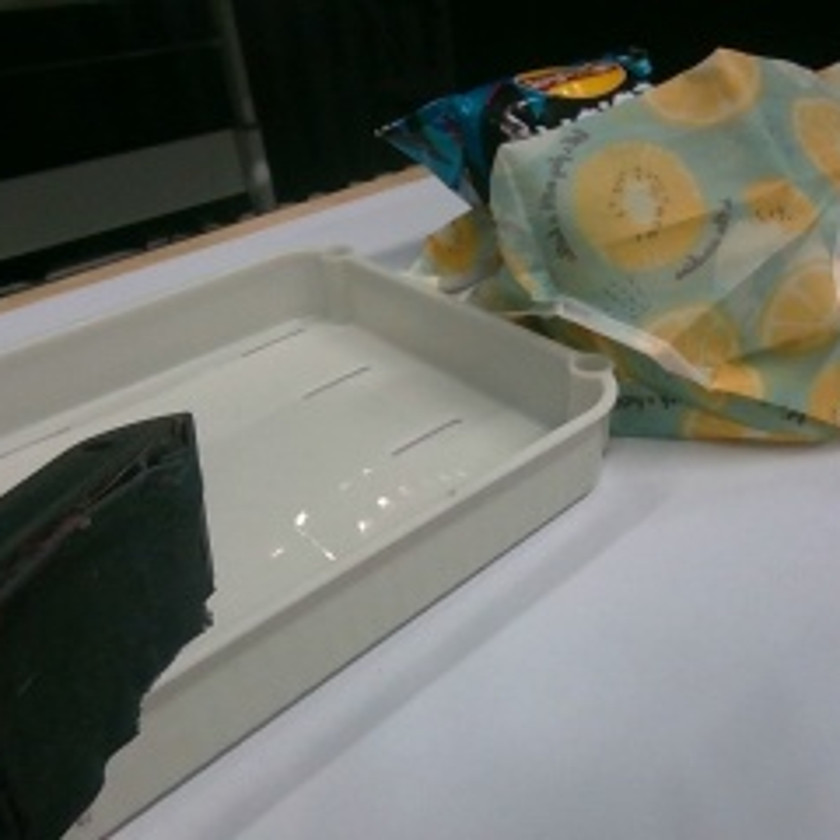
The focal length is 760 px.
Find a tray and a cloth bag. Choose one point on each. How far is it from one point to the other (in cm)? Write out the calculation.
Tray: at (502, 376), depth ≈ 31.9 cm
Cloth bag: at (764, 264), depth ≈ 26.9 cm
Offset across the image ≈ 10.0 cm
Depth offset = 31.9 − 26.9 = 5.0 cm
Total distance = √(offset across the image² + depth offset²) = √(10.0² + 5.0²) = 11.2 cm
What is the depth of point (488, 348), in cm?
31.9
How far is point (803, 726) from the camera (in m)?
0.197
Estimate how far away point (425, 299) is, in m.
0.336
